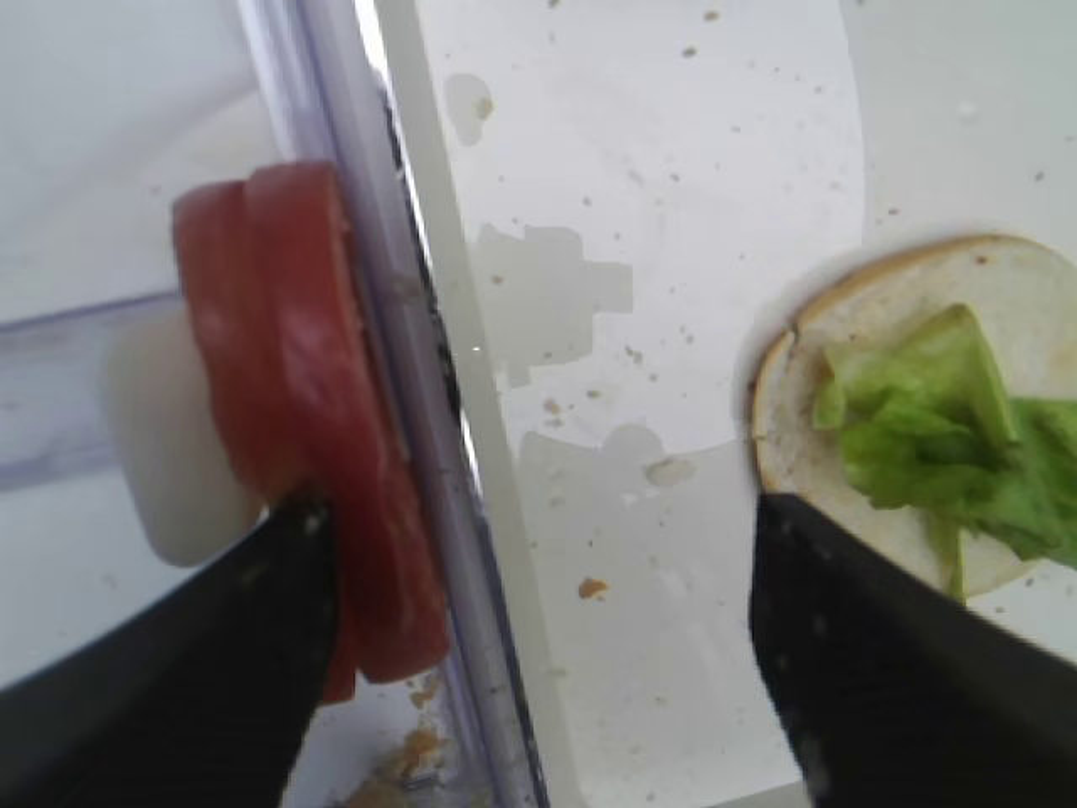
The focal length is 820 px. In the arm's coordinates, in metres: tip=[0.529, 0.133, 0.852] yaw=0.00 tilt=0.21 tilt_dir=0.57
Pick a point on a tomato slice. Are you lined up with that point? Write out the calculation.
Tomato slice: at (391, 581)
Going straight down, the gripper lands at: (489, 409)
Error right in the image ~ -0.023 m
Error up in the image ~ -0.009 m
Image right, in the arm's axes = (cos(yaw), sin(yaw)) = (cos(0.00), sin(0.00)) = (1.000, 0.000)
Image up, in the arm's axes = (-sin(yaw), cos(yaw)) = (0.000, 1.000)
Move = error right * image right + error up * image up = -0.023 * (1.000, 0.000) + (-0.009) * (0.000, 1.000) = (-0.023, -0.009) m
New position = tip + move = (0.529, 0.133) + (-0.023, -0.009) = (0.506, 0.124) m
Distance to move = sqrt((-0.023)**2 + (-0.009)**2) = 0.025 m
Lined up (within 0.02 m)? 0.025 >= 0.02, so no
